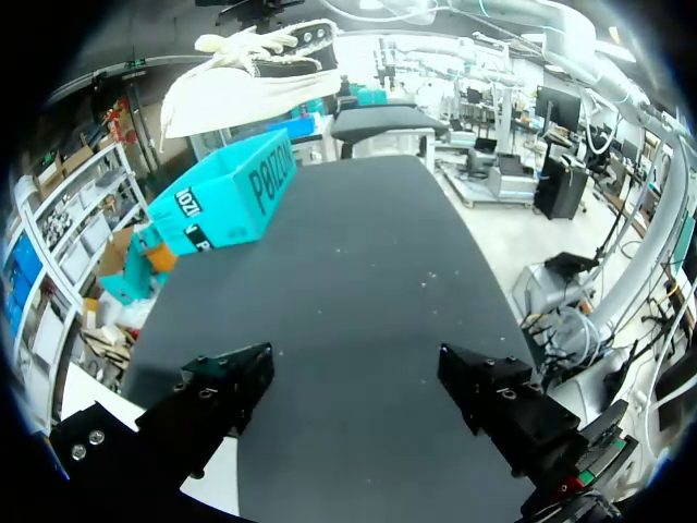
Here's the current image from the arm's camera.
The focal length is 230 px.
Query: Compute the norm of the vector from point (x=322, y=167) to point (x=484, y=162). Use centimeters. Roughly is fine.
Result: 197
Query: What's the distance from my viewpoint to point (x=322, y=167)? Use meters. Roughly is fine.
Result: 0.70
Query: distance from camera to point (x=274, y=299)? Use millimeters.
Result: 341
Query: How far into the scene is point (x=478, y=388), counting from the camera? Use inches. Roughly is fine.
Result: 3
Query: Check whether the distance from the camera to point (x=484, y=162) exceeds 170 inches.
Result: No
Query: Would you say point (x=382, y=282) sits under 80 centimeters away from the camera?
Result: Yes
